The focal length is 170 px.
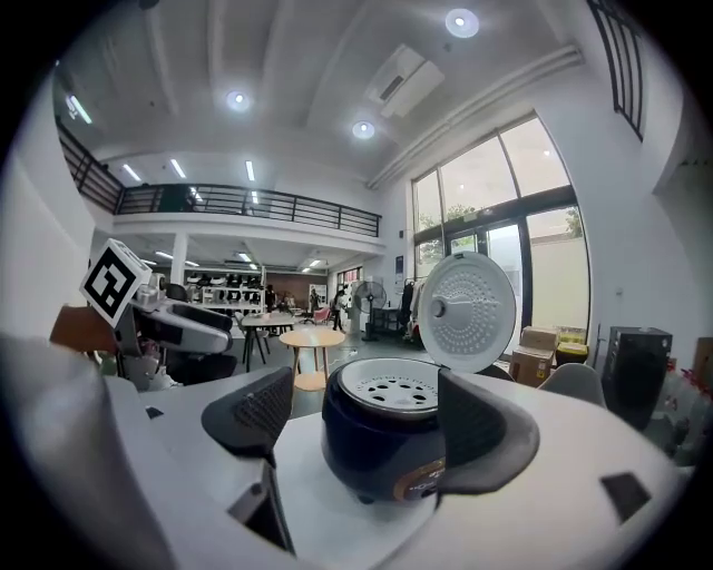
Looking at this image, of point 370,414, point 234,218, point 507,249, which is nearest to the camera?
point 370,414

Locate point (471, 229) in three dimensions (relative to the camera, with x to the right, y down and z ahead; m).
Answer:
(2.558, -1.393, 3.370)

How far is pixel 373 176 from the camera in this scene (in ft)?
19.998

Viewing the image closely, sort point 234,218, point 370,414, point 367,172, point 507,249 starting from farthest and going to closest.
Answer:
point 367,172, point 234,218, point 507,249, point 370,414

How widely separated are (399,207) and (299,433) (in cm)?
607.2

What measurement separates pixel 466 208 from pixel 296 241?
4.845 metres

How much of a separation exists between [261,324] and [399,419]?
2749 mm

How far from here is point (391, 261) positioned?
18.732 feet

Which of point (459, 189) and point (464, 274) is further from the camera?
point (459, 189)

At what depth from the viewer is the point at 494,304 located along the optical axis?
29.4cm

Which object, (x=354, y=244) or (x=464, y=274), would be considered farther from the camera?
(x=354, y=244)

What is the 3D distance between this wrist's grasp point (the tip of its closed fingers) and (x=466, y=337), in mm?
349

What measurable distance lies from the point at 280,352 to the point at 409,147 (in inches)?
253.95

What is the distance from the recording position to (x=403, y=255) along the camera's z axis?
5152mm

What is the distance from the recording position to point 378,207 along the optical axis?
6.378 metres

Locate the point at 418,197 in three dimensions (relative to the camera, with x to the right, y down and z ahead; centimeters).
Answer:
(192.0, -307.5, 504.7)

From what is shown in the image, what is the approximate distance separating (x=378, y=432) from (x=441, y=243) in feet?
15.781

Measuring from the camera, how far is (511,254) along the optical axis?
2.621 m

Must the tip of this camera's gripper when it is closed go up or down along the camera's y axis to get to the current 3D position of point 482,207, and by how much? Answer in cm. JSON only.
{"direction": "up", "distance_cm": 192.3}

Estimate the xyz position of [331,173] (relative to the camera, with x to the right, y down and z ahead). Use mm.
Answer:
(-1087, -4453, 5642)

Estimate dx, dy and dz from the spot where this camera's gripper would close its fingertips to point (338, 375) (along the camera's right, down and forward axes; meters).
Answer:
(-0.041, 0.134, 0.242)

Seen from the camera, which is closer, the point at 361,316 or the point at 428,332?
the point at 428,332

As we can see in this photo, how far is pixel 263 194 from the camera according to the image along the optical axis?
4909 mm

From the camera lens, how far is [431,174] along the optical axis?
4.456 metres

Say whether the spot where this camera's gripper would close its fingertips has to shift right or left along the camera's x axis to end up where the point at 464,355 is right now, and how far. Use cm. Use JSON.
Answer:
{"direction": "right", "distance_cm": 24.3}

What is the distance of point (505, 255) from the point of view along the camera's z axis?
9.024 feet

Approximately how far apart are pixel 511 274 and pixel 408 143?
480.0 cm
